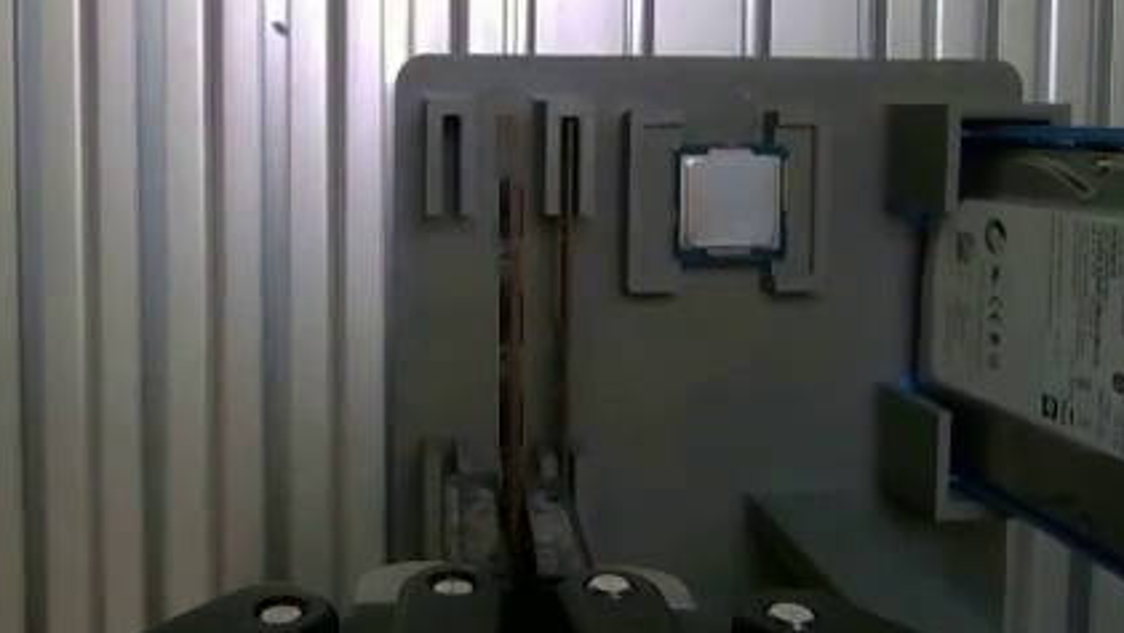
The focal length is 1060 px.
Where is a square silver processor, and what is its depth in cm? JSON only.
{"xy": [730, 182], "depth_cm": 32.8}
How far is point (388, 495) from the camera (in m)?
0.349
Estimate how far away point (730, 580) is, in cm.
34.7
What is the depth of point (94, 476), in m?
0.347
